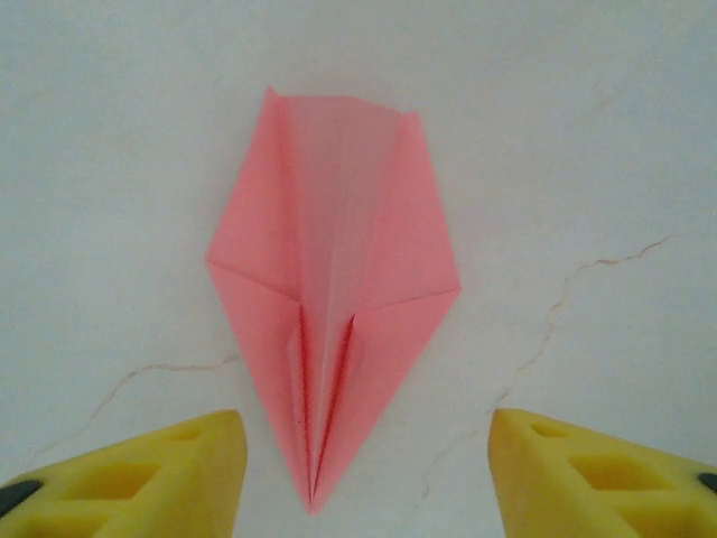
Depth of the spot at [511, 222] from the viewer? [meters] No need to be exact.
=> Around 0.24 m.
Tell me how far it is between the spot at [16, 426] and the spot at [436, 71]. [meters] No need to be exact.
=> Straight line: 0.28 m.
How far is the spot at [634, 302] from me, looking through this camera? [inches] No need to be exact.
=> Its depth is about 10 in.
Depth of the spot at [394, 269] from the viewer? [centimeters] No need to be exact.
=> Its depth is about 23 cm.
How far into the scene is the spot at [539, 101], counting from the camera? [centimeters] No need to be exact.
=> I'd say 25 cm.
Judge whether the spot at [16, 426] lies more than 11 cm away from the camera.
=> Yes.
